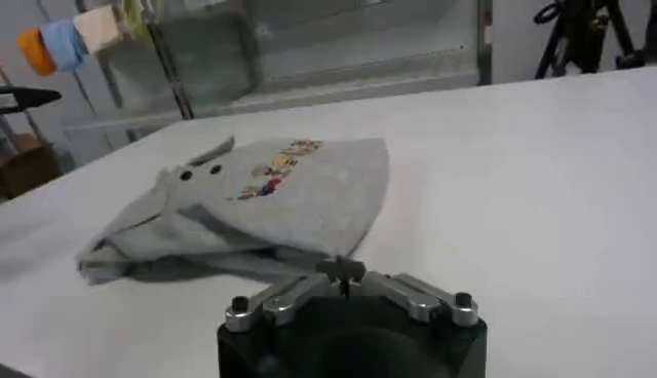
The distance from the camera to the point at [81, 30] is 1.32 meters.
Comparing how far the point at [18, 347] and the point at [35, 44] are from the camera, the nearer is the point at [18, 347].
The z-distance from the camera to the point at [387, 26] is 1.26 meters.
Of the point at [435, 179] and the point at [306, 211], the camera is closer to the point at [306, 211].
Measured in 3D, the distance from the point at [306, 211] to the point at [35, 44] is 1.77 meters.
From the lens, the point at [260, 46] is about 1.47 meters away.
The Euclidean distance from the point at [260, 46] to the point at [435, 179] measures 1.37 meters.
